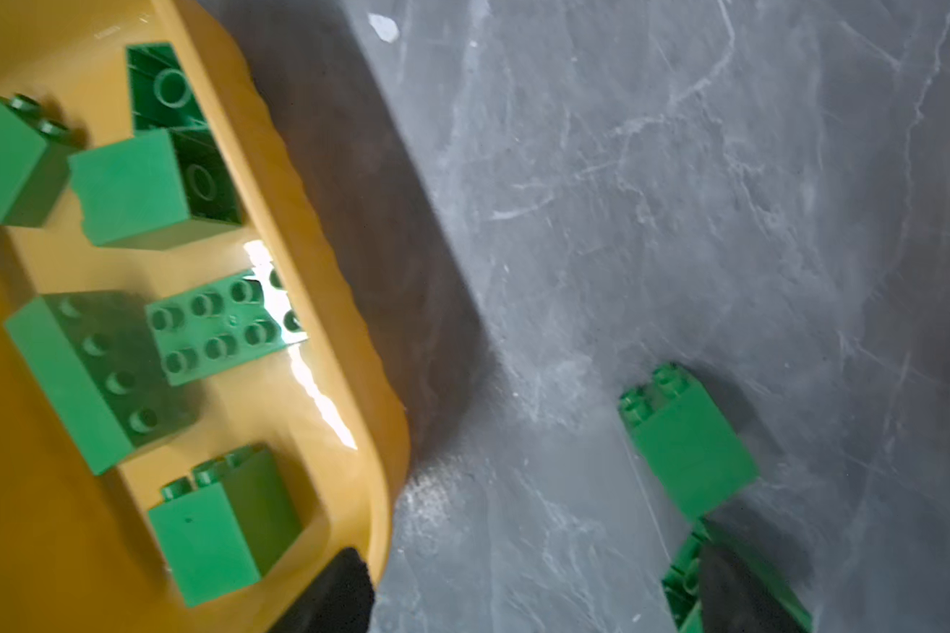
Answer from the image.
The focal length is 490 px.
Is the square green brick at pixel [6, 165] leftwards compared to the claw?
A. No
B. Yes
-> B
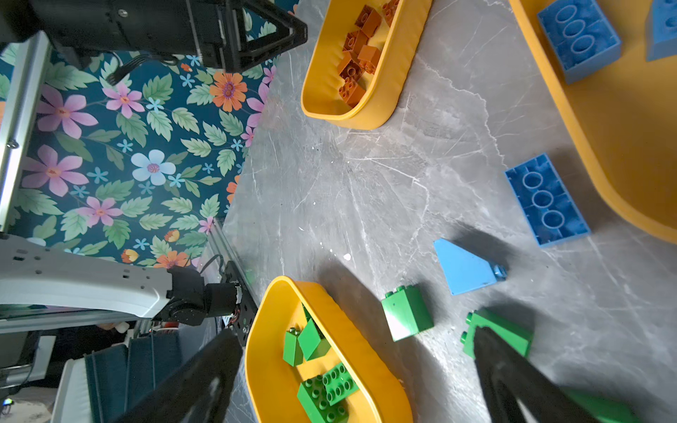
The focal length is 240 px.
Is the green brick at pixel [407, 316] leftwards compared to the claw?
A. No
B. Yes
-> A
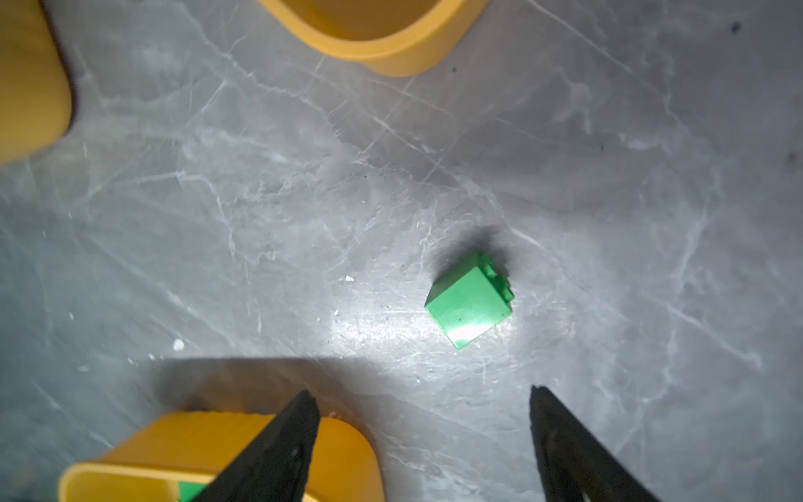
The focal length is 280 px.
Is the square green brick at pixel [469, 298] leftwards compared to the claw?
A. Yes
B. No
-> B
